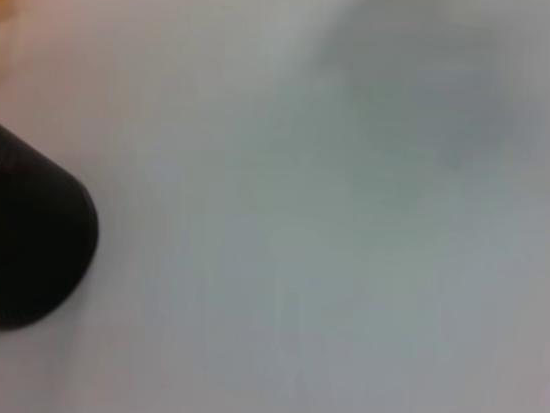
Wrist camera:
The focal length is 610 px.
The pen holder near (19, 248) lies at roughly 24.0 centimeters from the camera.
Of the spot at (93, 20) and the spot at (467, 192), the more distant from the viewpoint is the spot at (93, 20).
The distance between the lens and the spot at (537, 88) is 25.0 centimeters.
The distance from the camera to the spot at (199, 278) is 25.9 centimeters.
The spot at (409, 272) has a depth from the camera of 23.6 centimeters.
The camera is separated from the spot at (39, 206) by 24.5 centimeters.
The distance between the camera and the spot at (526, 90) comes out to 25.1 centimeters.
